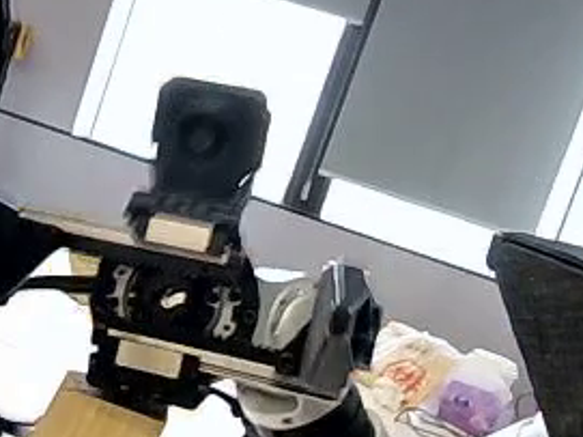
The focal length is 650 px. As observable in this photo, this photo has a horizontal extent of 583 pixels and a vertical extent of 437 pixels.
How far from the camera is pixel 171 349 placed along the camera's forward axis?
20.6 centimetres

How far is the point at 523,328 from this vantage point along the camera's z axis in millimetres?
94

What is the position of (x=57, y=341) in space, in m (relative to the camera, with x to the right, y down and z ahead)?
(-0.325, 0.171, 0.875)

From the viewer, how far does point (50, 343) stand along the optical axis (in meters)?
0.858

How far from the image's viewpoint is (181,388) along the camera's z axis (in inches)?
8.35

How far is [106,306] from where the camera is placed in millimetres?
203

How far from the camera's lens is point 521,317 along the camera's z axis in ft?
0.311

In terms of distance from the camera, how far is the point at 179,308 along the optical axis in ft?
0.679

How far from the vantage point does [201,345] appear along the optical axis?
207 millimetres

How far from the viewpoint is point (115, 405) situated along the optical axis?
216 mm
